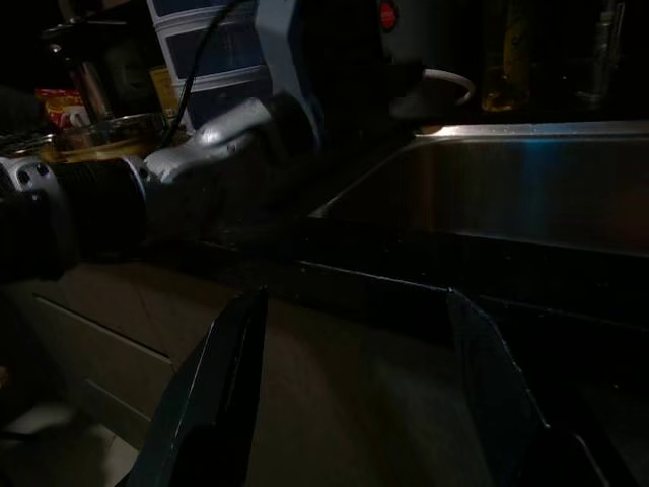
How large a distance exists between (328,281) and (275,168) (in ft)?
0.287

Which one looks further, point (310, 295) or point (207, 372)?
point (310, 295)

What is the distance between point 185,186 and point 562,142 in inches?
20.36

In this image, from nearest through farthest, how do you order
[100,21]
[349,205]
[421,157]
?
1. [349,205]
2. [421,157]
3. [100,21]

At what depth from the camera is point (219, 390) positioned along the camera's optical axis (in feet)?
0.242

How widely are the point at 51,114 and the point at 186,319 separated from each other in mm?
1002

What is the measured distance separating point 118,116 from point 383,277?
899mm

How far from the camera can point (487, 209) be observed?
650mm

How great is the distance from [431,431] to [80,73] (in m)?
0.984

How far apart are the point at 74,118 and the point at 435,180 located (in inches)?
39.97

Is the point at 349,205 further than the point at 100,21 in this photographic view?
No

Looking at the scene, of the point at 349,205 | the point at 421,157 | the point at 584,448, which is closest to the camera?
the point at 584,448

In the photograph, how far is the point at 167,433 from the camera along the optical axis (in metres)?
0.066

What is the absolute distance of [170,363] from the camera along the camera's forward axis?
23.66 inches

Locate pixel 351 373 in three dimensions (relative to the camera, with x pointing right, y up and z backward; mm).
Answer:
(24, -121, -357)

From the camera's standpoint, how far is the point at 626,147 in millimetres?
519

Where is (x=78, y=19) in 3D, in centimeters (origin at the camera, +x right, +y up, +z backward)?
(-49.5, 43.2, -83.8)

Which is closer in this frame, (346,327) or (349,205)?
(346,327)

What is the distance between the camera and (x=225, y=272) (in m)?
0.347

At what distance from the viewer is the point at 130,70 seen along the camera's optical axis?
933mm

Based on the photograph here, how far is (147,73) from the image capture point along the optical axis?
96.4 centimetres

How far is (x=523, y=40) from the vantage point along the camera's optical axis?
57.0cm

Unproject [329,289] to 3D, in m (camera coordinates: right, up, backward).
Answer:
(0.004, -0.038, -0.286)
